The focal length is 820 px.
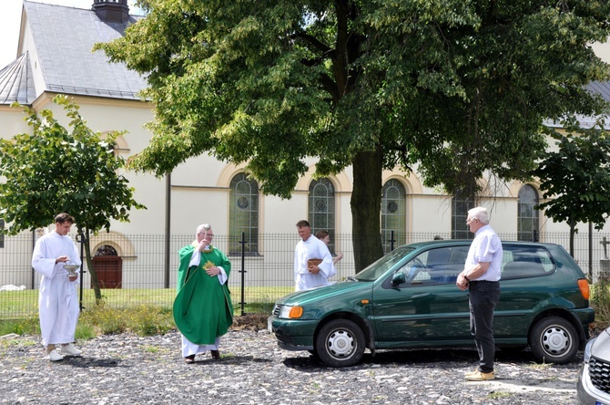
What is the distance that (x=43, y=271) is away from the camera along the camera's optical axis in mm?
10875

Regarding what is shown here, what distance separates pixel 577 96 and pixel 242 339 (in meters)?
8.37

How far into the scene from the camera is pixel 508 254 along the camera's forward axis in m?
10.6

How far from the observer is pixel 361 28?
50.9 ft

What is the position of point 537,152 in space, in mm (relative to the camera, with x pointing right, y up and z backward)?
(4783, 1020, -16875)

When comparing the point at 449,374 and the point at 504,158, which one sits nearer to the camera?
the point at 449,374

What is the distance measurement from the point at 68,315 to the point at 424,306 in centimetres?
473

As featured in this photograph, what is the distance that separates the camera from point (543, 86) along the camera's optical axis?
49.9 ft

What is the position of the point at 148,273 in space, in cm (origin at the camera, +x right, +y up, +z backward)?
(-499, -225, -2622)

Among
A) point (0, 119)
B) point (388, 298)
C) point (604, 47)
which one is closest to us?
point (388, 298)

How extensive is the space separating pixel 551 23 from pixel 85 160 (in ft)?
28.6

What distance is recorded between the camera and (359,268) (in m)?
17.3

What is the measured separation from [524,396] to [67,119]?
23.9 m

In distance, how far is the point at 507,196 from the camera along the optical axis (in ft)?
110

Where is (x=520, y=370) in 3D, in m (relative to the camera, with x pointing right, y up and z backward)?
(2.51, -1.96, -9.55)

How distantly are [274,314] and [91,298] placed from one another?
848cm

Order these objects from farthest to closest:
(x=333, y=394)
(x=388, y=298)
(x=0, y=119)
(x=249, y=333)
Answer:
(x=0, y=119) > (x=249, y=333) > (x=388, y=298) > (x=333, y=394)

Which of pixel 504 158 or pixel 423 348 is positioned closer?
pixel 423 348

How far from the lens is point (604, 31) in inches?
566

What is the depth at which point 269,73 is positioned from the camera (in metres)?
14.6

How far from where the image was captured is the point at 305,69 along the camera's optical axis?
49.5 ft

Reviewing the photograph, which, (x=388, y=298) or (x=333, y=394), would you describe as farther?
(x=388, y=298)

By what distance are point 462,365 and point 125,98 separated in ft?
72.8
